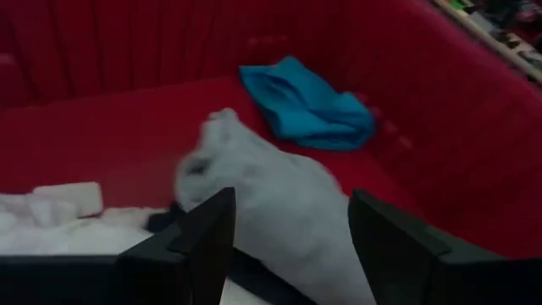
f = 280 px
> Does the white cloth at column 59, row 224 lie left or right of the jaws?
left
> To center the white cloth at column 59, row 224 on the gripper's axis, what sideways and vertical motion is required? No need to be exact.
left: 16 cm / down: 5 cm
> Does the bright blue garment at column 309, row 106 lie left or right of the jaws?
right
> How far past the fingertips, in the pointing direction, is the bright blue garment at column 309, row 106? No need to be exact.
29 cm
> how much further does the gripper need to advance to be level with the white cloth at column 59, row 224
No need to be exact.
6 cm
